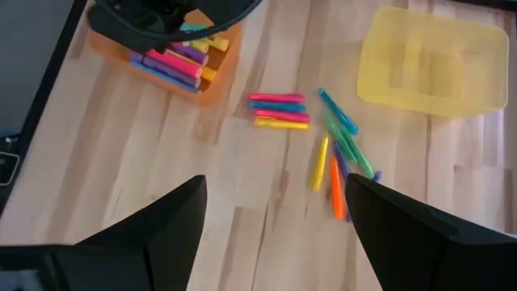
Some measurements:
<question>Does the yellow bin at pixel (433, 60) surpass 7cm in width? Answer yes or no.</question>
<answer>yes</answer>
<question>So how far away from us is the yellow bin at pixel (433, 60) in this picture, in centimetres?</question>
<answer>Approximately 42.6cm.</answer>
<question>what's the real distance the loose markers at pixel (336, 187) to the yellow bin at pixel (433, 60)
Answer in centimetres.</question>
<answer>Best guess: 27.1cm.</answer>
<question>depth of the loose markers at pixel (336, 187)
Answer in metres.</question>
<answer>Maybe 0.375m.</answer>
